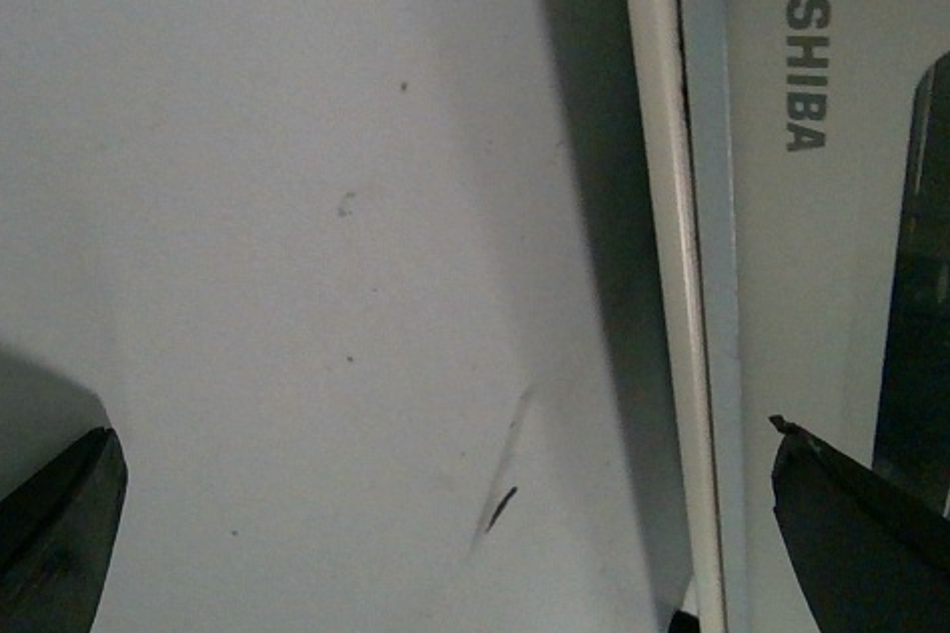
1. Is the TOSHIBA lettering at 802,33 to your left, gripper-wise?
No
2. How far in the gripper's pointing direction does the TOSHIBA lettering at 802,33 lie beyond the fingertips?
1.8in from the fingertips.
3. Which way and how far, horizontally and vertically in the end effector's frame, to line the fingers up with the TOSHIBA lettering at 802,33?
You'd move 2.3in to the right and 1.6in up.
